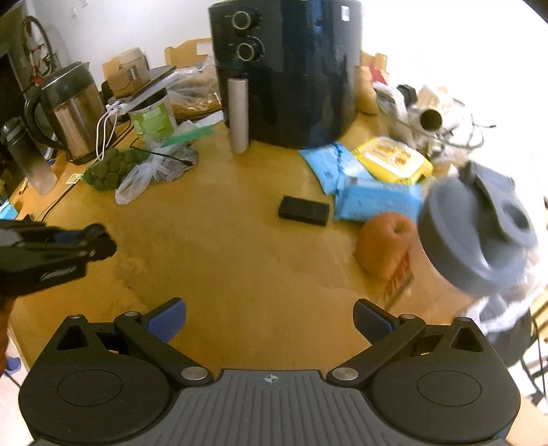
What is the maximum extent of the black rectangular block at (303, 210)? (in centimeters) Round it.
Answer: about 7 centimeters
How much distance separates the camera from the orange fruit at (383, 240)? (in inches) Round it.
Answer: about 10 inches
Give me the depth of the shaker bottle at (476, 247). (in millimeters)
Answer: about 109 millimeters
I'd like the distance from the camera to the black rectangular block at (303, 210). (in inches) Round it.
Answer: about 14 inches
